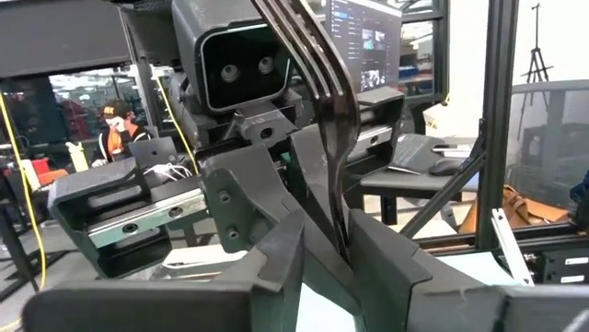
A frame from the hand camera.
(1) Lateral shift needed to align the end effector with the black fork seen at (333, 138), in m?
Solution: right: 0.002 metres
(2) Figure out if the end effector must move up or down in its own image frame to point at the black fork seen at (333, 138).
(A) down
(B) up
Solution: (B) up
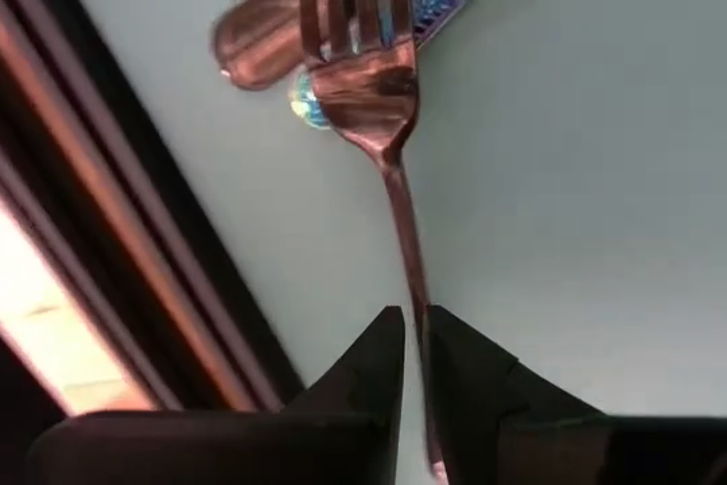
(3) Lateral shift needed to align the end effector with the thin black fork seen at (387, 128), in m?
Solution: left: 0.006 metres
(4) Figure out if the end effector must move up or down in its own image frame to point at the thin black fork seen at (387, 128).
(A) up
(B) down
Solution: (A) up
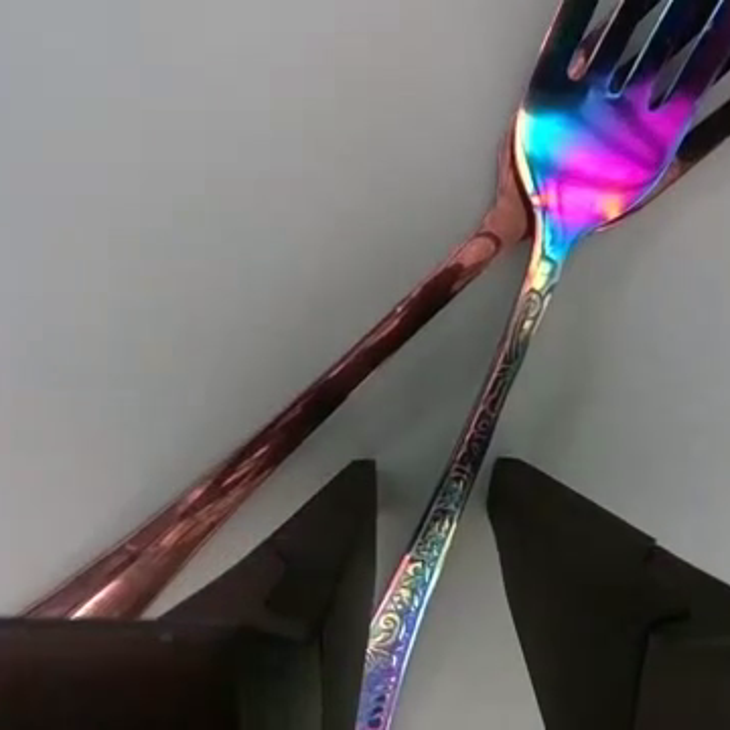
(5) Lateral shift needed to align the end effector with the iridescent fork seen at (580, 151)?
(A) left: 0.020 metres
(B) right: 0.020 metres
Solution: (B) right: 0.020 metres
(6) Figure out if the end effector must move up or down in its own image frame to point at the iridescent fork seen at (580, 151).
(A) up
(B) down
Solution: (A) up
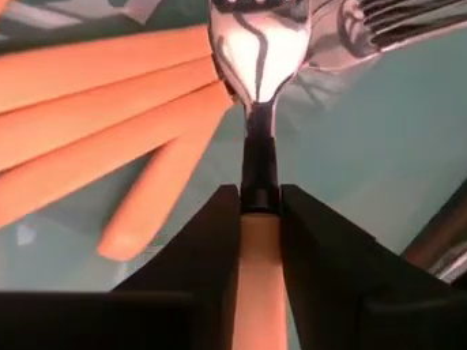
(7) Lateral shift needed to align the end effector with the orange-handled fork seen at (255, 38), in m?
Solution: left: 0.001 metres
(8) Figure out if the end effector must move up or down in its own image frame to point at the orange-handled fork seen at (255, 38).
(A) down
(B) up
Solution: (B) up
